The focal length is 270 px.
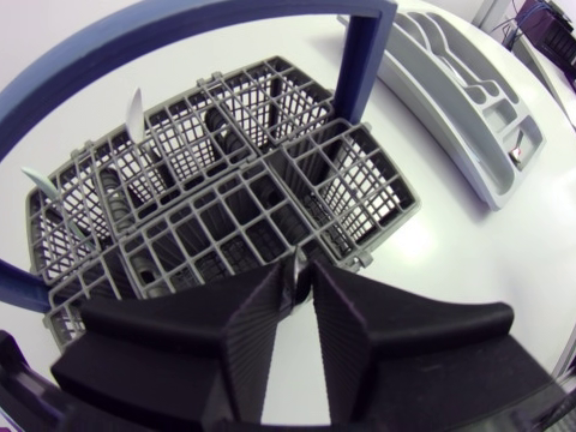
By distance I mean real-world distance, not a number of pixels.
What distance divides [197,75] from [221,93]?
209 millimetres

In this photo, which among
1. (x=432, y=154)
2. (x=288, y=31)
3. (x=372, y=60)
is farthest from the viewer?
(x=288, y=31)

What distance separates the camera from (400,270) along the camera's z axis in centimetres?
25.2

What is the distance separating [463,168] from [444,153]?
0.04 meters

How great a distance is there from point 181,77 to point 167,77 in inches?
0.90

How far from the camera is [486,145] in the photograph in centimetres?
29.9

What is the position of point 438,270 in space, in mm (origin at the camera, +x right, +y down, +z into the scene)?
(159, 61, 255)

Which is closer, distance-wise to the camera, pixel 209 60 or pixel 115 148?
pixel 115 148

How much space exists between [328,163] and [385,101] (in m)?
0.25

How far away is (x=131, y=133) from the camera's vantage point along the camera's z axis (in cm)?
13.3

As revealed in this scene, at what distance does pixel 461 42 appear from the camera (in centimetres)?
38.3

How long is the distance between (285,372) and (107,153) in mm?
219

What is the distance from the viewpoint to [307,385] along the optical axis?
0.21 m

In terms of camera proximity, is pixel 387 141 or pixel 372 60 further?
pixel 387 141

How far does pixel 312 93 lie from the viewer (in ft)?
0.54

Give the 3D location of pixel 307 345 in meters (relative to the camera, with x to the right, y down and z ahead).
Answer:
(0.017, 0.115, 0.222)

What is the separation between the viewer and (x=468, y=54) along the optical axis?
1.259 feet

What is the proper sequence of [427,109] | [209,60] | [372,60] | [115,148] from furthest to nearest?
[209,60] > [427,109] > [115,148] > [372,60]

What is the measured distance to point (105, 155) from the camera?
13.9 centimetres

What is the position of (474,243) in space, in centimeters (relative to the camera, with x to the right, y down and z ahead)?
(22.2, 3.7, 27.0)

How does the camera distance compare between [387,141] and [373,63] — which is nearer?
[373,63]

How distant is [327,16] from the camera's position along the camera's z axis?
16.04 inches

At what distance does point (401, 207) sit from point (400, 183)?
1.4cm
